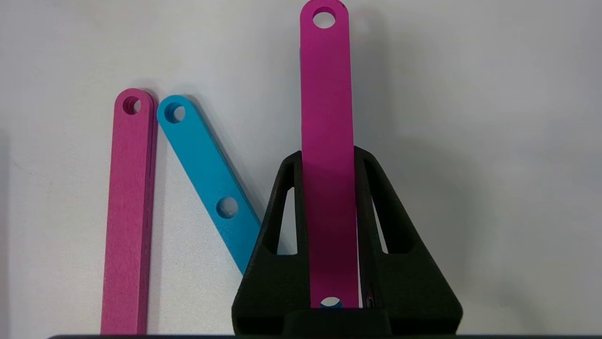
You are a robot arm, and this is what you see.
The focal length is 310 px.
> How much distance separates the camera from the slanted blue strip at (206,174) (m)? Leave out the unit.
0.140
> What is the Euclidean distance between the point at (583,246) and the point at (311,152) (m)? Leave out the unit.
0.126
> Work out how far the point at (423,318) is from the camera's viewpoint. (in m) Leave out the unit.
0.070
> Is the point at (355,81) nearer the camera than the point at (314,208), or is it the reverse?
point at (314,208)
> From where this photo was taken, how far away is the point at (482,147) (m)? Leave out the unit.
0.138
> Is it more than 0.22 m from the camera to the point at (311,152)?
no
